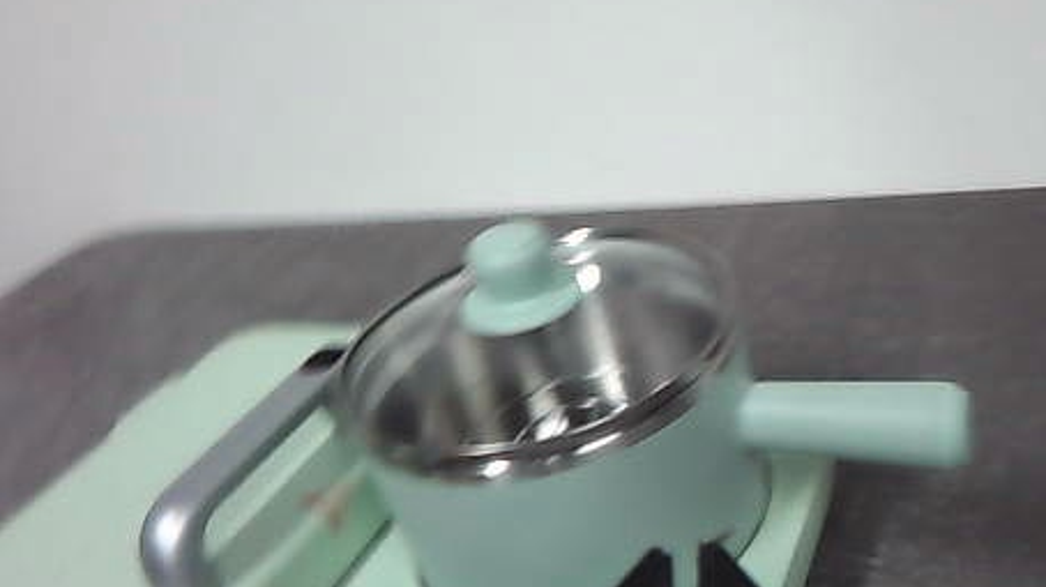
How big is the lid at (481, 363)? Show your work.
Physical span ≈ 15.4 cm
Edges: (343, 414), (722, 276)
Apparent span = √((722 - 343)² + (414 - 276)²) = 403 px
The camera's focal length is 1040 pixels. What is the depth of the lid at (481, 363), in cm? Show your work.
Distance from the camera = focal length × physical span / apparent span = 1040 × 15.4 / 403 = 39.7 cm
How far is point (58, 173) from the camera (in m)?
1.065
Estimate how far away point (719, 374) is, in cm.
37.5
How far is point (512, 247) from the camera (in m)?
0.378
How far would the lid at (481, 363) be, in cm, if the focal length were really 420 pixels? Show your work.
Distance from the camera = focal length × physical span / apparent span = 420 × 15.4 / 403 = 16.0 cm
